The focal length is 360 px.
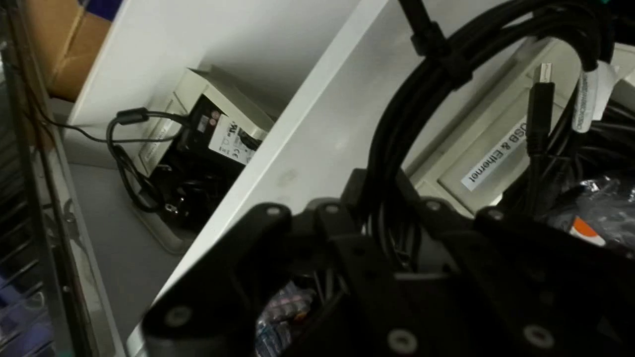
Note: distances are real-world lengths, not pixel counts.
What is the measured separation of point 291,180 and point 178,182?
309 millimetres

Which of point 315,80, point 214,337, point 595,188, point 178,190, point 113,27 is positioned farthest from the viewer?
point 178,190

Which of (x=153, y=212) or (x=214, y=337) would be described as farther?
(x=153, y=212)

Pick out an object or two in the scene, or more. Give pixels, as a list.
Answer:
- coiled black cable (400, 118)

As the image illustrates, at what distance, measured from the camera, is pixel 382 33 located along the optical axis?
0.23 meters

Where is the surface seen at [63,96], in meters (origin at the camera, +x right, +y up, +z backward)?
(-0.391, 0.119, -0.551)

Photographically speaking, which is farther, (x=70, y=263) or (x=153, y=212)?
(x=153, y=212)

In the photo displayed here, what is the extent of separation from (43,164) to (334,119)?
35.6cm

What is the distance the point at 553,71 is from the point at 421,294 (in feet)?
0.84

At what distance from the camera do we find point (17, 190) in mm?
388

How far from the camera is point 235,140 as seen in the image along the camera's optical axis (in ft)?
1.50

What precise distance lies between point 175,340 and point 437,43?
0.432 ft

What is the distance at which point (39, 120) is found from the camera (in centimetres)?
46.3

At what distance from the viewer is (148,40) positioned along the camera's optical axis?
0.46 m

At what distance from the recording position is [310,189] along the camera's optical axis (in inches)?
11.60

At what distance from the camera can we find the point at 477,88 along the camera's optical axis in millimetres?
295

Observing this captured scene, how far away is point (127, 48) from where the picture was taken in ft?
1.48

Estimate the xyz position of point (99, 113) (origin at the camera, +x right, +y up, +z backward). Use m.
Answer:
(-0.296, 0.082, -0.486)
